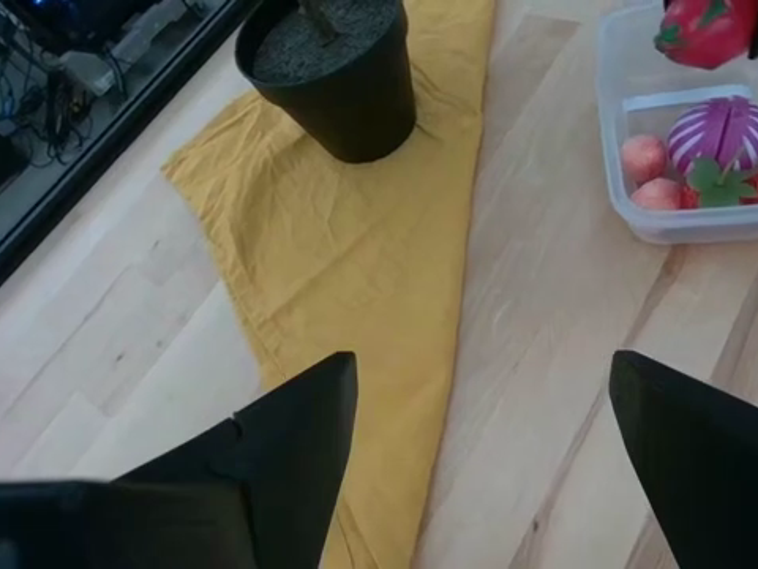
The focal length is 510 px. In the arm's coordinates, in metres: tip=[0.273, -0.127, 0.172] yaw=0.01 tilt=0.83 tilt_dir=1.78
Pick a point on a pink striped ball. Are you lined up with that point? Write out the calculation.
Pink striped ball: pixel (724, 125)
Where the gripper would land if lowered straight down: (537, 474)
Offset right in the image ≈ 0.122 m
Offset up in the image ≈ 0.177 m
Image right, in the arm's axes = (cos(yaw), sin(yaw)) = (cos(0.01), sin(0.01)) = (1.000, 0.010)
Image up, in the arm's axes = (-sin(yaw), cos(yaw)) = (-0.010, 1.000)
Move = offset right × image right + offset up × image up = 0.122 × (1.000, 0.010) + 0.177 × (-0.010, 1.000) = (0.120, 0.178) m
Goal = tip + move = (0.273, -0.127) + (0.120, 0.178) = (0.393, 0.051) m
Length of the move = √(0.120² + 0.178²) = 0.215 m
Lined up (within 0.02 m)? 0.215 ≥ 0.02, so no
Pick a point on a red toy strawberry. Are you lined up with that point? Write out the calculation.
Red toy strawberry: pixel (706, 30)
Where the gripper would land if lowered straight down: (537, 474)
Offset right in the image ≈ 0.110 m
Offset up in the image ≈ 0.206 m
Image right, in the arm's axes = (cos(yaw), sin(yaw)) = (cos(0.01), sin(0.01)) = (1.000, 0.010)
Image up, in the arm's axes = (-sin(yaw), cos(yaw)) = (-0.010, 1.000)
Move = offset right × image right + offset up × image up = 0.110 × (1.000, 0.010) + 0.206 × (-0.010, 1.000) = (0.108, 0.207) m
Goal = tip + move = (0.273, -0.127) + (0.108, 0.207) = (0.381, 0.080) m
Length of the move = √(0.108² + 0.207²) = 0.233 m
Lined up (within 0.02 m)? 0.233 ≥ 0.02, so no
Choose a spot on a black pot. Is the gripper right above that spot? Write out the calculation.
Black pot: pixel (351, 105)
Where the gripper would land if lowered straight down: (537, 474)
Offset right in the image ≈ -0.098 m
Offset up in the image ≈ 0.227 m
Image right, in the arm's axes = (cos(yaw), sin(yaw)) = (cos(0.01), sin(0.01)) = (1.000, 0.010)
Image up, in the arm's axes = (-sin(yaw), cos(yaw)) = (-0.010, 1.000)
Move = offset right × image right + offset up × image up = -0.098 × (1.000, 0.010) + 0.227 × (-0.010, 1.000) = (-0.100, 0.226) m
Goal = tip + move = (0.273, -0.127) + (-0.100, 0.226) = (0.173, 0.099) m
Length of the move = √((-0.100)² + 0.226²) = 0.247 m
Lined up (within 0.02 m)? 0.247 ≥ 0.02, so no
